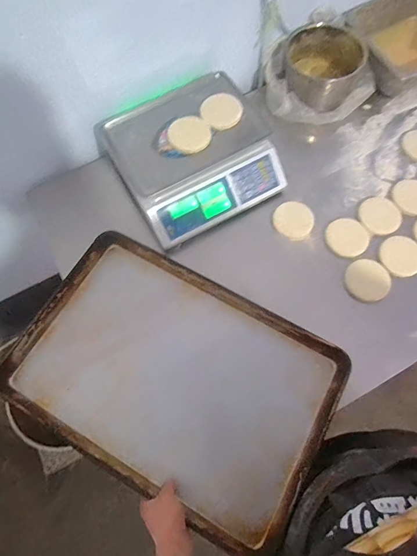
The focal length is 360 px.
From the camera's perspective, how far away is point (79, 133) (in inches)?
38.91

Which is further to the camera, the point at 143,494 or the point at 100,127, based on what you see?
the point at 100,127

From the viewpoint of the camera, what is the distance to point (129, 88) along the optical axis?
995 mm

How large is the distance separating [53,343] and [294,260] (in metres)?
0.574

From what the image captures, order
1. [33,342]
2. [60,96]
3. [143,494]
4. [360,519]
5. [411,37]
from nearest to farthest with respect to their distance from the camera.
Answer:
[360,519] < [143,494] < [33,342] < [60,96] < [411,37]

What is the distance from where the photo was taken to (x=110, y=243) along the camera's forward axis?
0.815 meters

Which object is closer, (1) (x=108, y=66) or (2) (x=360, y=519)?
(2) (x=360, y=519)

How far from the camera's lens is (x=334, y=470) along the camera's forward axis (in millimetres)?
579

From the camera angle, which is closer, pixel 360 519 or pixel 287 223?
pixel 360 519

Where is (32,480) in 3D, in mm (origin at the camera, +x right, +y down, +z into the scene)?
(-730, 841, 1505)

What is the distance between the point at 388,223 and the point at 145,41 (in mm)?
756

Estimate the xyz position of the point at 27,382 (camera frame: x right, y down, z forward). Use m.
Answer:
(-0.364, 0.211, 0.728)

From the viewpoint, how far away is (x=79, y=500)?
145.0cm

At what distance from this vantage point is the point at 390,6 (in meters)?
1.051

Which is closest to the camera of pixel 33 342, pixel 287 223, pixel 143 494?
pixel 143 494

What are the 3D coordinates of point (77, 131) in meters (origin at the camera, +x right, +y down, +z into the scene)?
(-0.356, -0.398, 0.984)

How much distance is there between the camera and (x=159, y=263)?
2.740ft

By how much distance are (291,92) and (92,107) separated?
531mm

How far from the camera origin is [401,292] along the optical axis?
853 mm

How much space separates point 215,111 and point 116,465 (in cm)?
76.0

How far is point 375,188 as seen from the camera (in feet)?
2.863

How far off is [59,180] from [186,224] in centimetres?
50.2

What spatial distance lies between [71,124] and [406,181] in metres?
0.868
